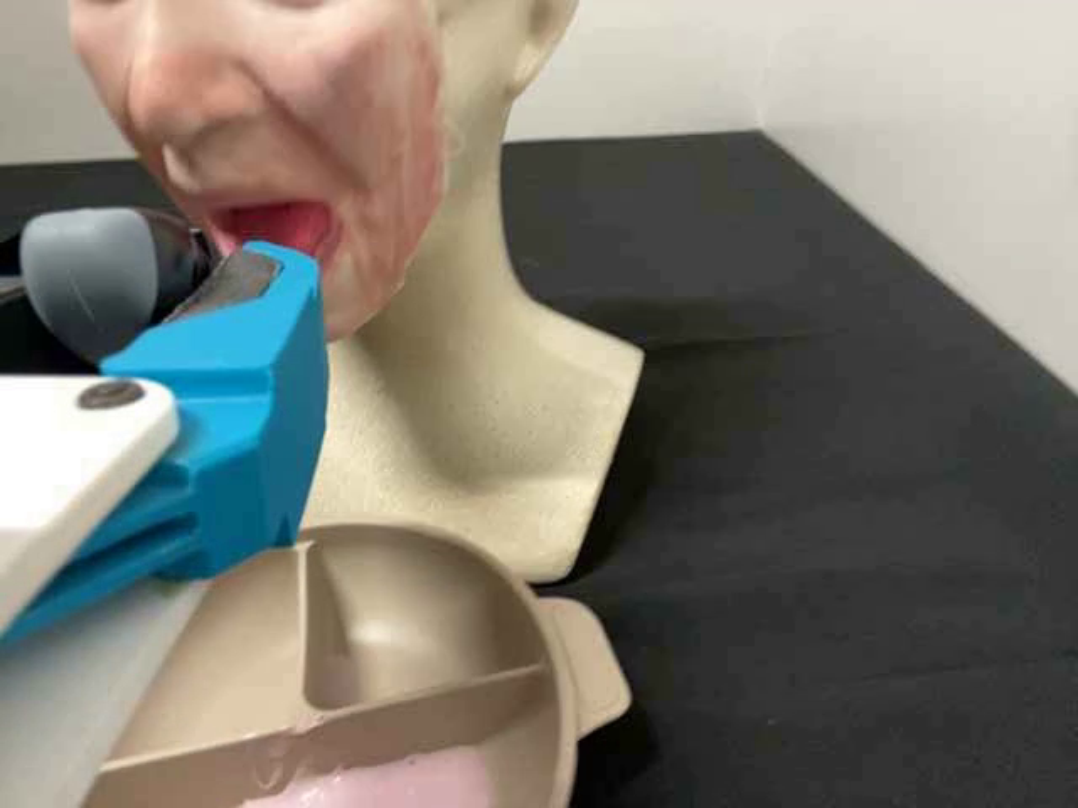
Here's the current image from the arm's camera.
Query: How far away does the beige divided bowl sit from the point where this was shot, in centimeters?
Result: 29.3
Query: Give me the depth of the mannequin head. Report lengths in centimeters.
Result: 20.8
